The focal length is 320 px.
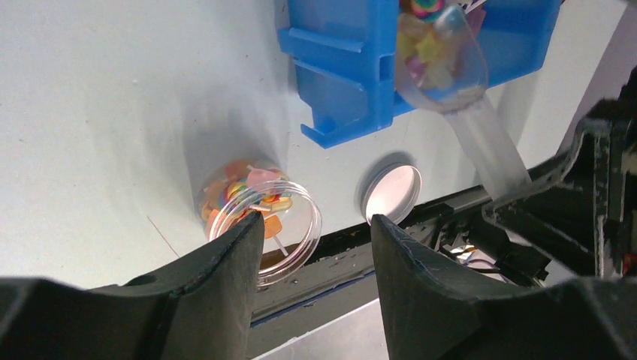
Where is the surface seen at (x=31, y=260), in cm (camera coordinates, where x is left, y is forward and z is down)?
(19.1, 21.1, 5.3)

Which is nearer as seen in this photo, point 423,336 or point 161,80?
point 423,336

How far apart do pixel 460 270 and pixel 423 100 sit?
0.143m

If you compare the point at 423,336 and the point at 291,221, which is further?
the point at 291,221

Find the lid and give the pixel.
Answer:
[392,191]

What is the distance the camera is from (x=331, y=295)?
41.0 cm

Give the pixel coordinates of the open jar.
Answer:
(282,212)

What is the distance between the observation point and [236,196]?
0.221m

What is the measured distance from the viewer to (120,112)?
0.200 meters

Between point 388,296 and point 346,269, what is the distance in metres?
0.304

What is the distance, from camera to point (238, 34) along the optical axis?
8.54 inches

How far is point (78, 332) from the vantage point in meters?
0.042

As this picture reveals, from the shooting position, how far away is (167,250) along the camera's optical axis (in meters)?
0.262

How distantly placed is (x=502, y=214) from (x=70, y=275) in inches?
12.06

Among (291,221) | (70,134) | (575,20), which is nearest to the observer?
(70,134)

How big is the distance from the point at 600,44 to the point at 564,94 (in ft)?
0.296

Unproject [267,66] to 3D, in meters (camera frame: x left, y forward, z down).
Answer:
(0.040, 0.237, -0.084)

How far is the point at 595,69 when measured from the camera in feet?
1.770

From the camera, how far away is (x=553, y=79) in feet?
1.571
